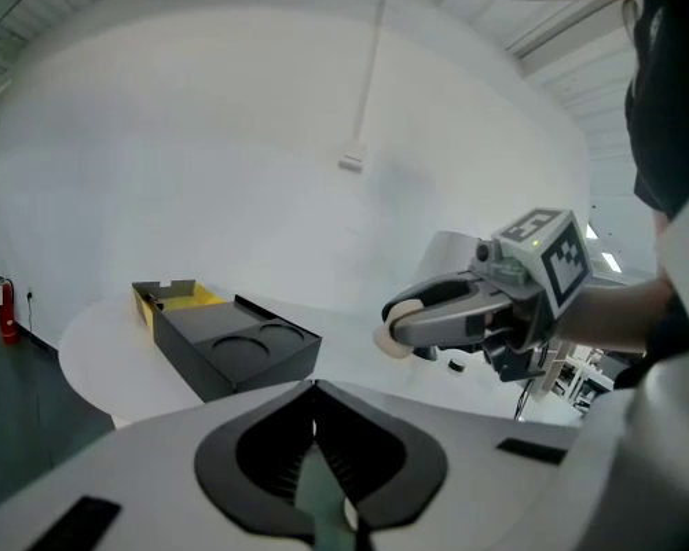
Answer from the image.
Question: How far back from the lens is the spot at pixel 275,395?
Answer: about 8.5cm

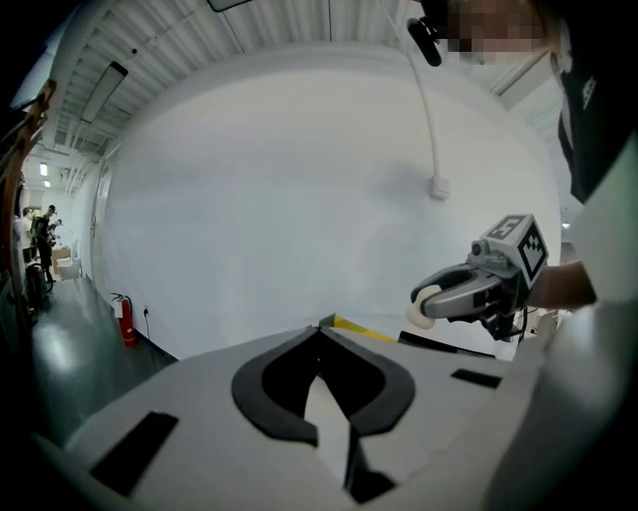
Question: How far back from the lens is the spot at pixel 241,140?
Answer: about 60.5cm

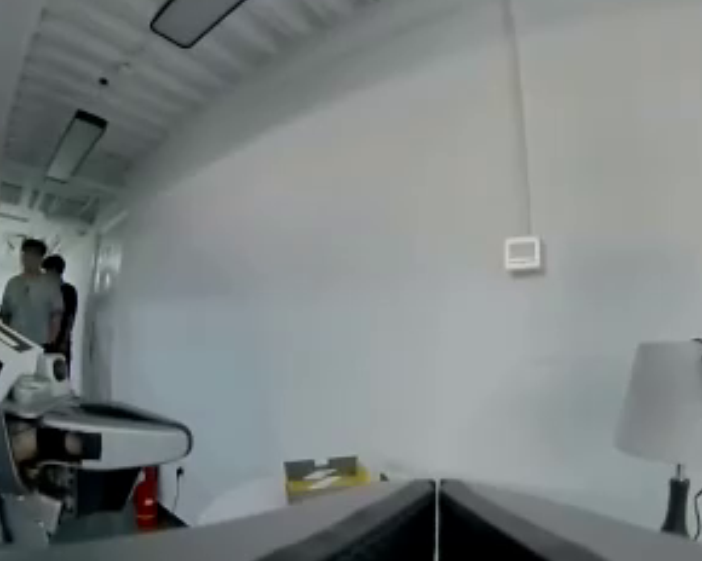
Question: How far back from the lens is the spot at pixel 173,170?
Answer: about 242.6cm

